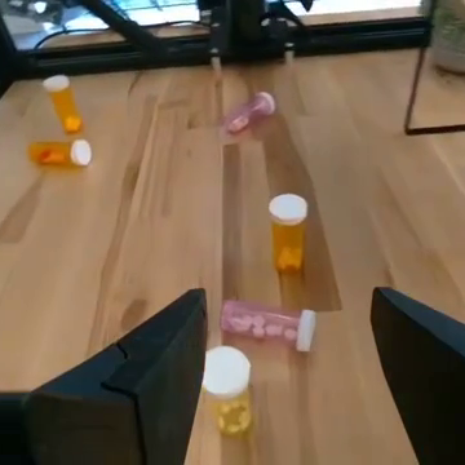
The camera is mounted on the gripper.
Horizontally, the white cap located at <226, 376> is offset from the gripper to the left.
The distance from the camera to the pink bottle located at <255, 320> comes out to 0.292 metres.
The TCP must translate sideways to align with the pink bottle located at <255, 320>, by 0.012 metres left.
